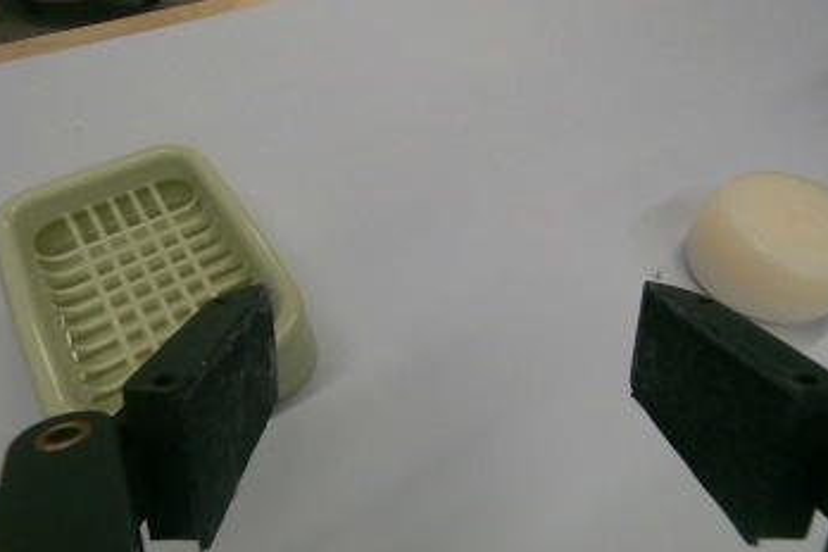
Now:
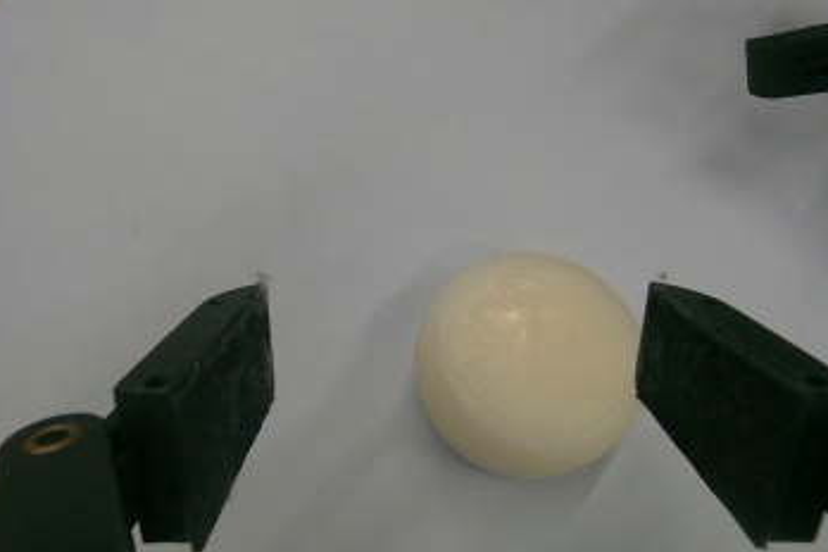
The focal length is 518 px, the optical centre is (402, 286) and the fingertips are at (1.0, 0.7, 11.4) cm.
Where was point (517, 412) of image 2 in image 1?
[792, 252]
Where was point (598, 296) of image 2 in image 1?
out of view
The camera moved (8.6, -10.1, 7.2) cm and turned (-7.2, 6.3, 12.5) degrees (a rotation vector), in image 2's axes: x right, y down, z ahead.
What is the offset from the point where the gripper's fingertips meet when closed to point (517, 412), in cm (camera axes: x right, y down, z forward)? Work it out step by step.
Match in image 1: (792, 252)
Lens distortion: small
Corrected for the turn = (792, 252) rotated by (7.2, -6.3, -12.5) degrees = (696, 117)
Shift in y = 117 − 412 = -295 px
Pixels from centre = 117 − 286 = -169 px
Depth = (focal length × move down − pixels from centre × move ahead) ÷ shift = (518 × (-10.1) − (-169) × 7.2) ÷ (-295) = (-5231.8 − (-1216.8)) ÷ (-295) = -4015 ÷ (-295) = 13.6 cm
Right of the camera = (x − centre x) × depth ÷ focal length = (517 − 402) × 13.6 ÷ 518 = 3.0 cm
Down from the camera = (y − centre y) × depth ÷ focal length = (412 − 286) × 13.6 ÷ 518 = 3.3 cm
Offset = (right, down, depth) − fingertips = (3.0, 3.3, 13.6) − (1.0, 0.7, 11.4) = (2.0, 2.6, 2.2) cm
Would closing now pinch that exact spot? no
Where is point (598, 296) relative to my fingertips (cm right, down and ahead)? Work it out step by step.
Match in image 1: out of view, so can't triangulate
Depth ≈ 15.4 cm
Right of the camera = (x − centre x) × depth ÷ focal length = (598 − 402) × 15.4 ÷ 518 = 5.8 cm
Down from the camera = (y − centre y) × depth ÷ focal length = (296 − 286) × 15.4 ÷ 518 = 0.3 cm
Offset = (right, down, depth) − fingertips = (5.8, 0.3, 15.4) − (1.0, 0.7, 11.4) = (4.8, -0.4, 4.0) cm
Would closing now pinch that exact spot? no
